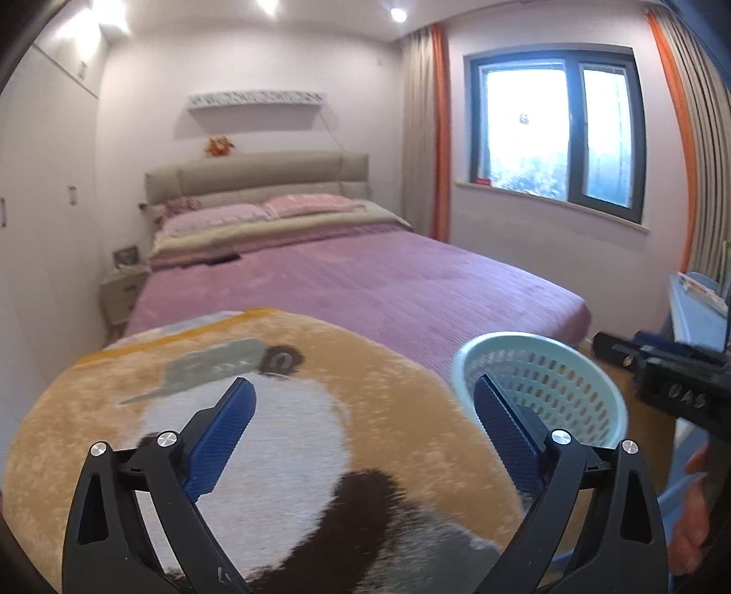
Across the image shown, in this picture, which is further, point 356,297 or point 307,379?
point 356,297

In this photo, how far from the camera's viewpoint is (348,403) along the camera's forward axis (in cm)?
25.9

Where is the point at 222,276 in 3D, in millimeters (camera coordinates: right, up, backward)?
(-634, 116, -1128)

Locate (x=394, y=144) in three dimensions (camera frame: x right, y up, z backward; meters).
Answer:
(0.303, 1.646, -2.581)

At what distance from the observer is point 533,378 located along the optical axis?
0.417m

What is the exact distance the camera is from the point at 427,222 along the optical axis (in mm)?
2501

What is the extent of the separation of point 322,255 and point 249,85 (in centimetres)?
174.6

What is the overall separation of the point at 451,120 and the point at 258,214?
1.841m

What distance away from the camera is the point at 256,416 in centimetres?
23.7

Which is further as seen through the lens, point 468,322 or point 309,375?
point 468,322

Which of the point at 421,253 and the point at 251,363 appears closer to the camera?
the point at 251,363

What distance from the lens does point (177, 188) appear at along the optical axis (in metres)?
1.582

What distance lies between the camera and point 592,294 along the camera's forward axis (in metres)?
1.419

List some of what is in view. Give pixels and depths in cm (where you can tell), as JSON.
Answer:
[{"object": "window", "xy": [558, 133]}, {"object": "basket", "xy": [548, 389], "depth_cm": 39.7}, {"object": "blanket", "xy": [274, 411], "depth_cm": 24.4}]

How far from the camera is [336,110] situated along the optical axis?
84.67 inches

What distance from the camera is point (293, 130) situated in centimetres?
204.9

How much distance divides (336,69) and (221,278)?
7.481 feet

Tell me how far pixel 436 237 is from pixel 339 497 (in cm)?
252.6
